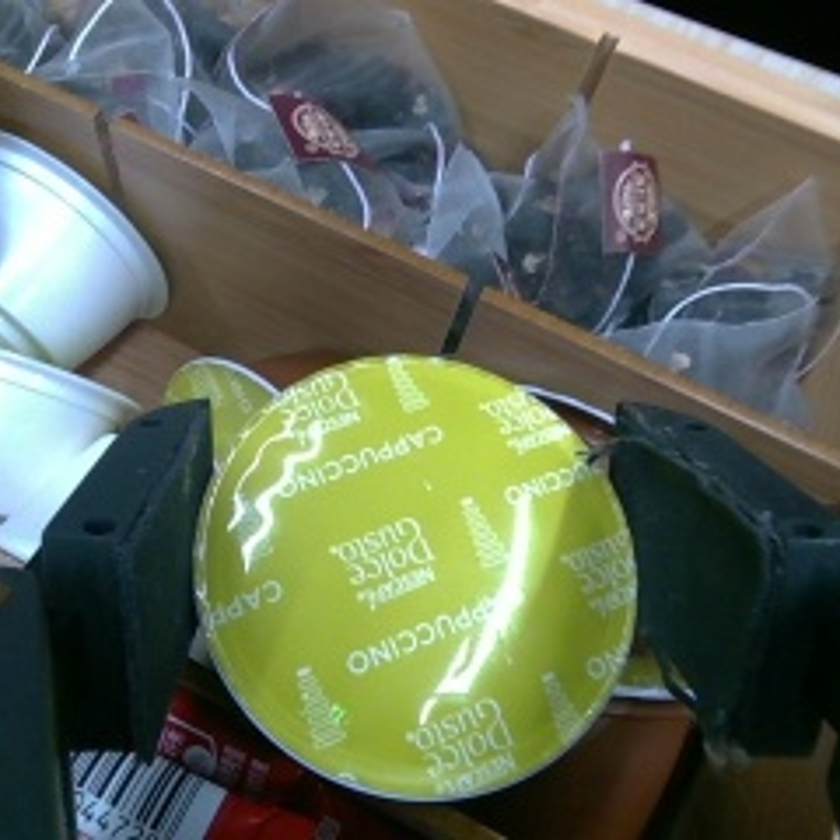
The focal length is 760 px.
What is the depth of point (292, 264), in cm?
13.5
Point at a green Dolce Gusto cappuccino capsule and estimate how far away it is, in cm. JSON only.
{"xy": [414, 579], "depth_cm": 7.7}
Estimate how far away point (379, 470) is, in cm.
8.2
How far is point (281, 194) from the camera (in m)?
0.12
